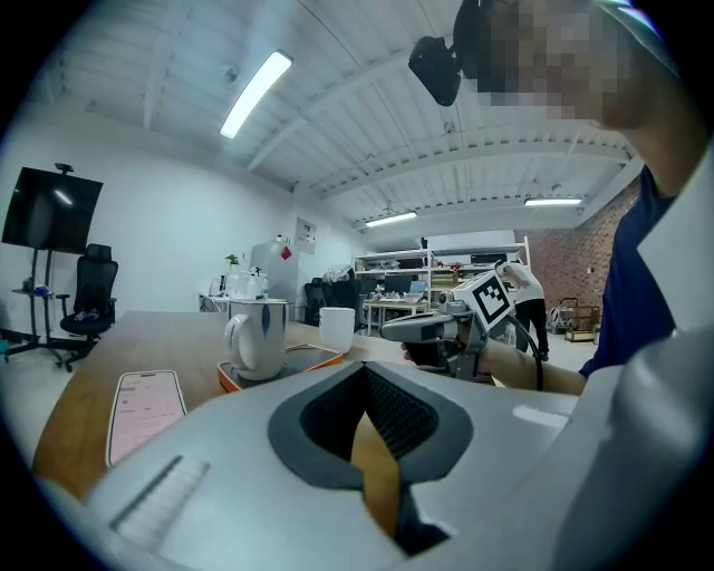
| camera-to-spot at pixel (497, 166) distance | 2.05 m |
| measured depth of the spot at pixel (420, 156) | 2.26 m |
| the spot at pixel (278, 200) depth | 2.75 m |
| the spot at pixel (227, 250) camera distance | 2.07 m |
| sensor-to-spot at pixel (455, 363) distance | 0.21 m |
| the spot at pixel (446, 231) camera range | 3.73 m |
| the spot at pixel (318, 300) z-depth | 2.68 m |
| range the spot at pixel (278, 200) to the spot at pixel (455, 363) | 3.43 m |
